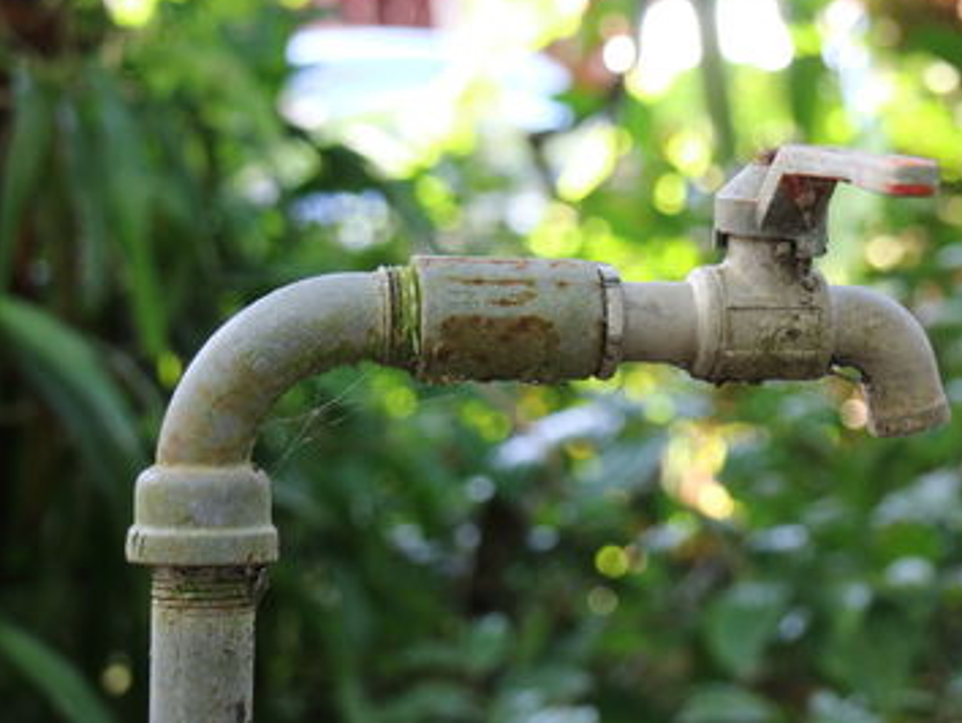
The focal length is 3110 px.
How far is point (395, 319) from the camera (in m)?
0.681
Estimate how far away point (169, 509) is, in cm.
67.5
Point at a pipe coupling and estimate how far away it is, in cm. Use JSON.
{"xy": [517, 319], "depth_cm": 68.1}
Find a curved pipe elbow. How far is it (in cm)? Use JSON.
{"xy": [278, 360], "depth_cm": 67.9}
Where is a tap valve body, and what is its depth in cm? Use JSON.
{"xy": [781, 259], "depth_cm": 70.1}
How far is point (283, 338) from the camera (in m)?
0.678
